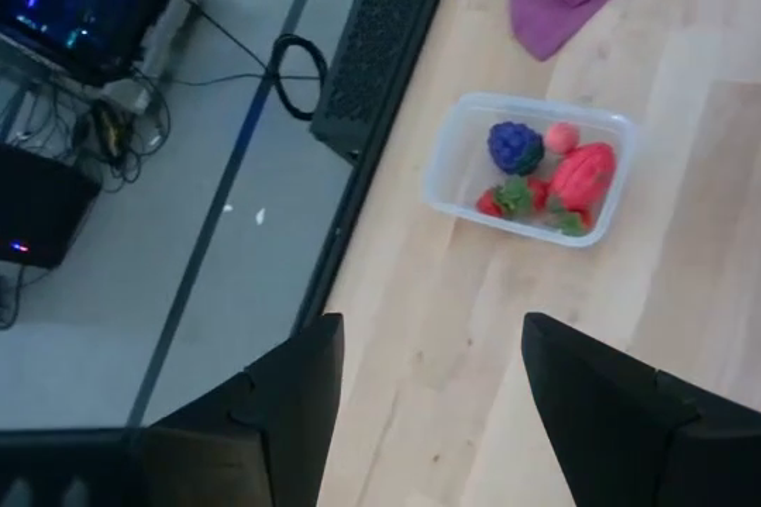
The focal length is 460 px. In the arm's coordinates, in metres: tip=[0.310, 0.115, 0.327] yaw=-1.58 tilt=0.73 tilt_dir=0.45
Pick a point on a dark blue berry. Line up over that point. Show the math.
Dark blue berry: at (509, 144)
Going straight down, the gripper lands at: (548, 380)
Error right in the picture ≈ -0.011 m
Error up in the picture ≈ 0.209 m
Picture right, in the arm's axes = (cos(yaw), sin(yaw)) = (cos(-1.58), sin(-1.58)) = (-0.009, -1.000)
Picture up, in the arm's axes = (-sin(yaw), cos(yaw)) = (1.000, -0.009)
Move = error right × picture right + error up × picture up = -0.011 × (-0.009, -1.000) + 0.209 × (1.000, -0.009) = (0.209, 0.009) m
Target = tip + move = (0.310, 0.115) + (0.209, 0.009) = (0.519, 0.124) m
Distance to move = √(0.209² + 0.009²) = 0.209 m
Lined up before the move (within 0.02 m)? 0.209 ≥ 0.02, so no
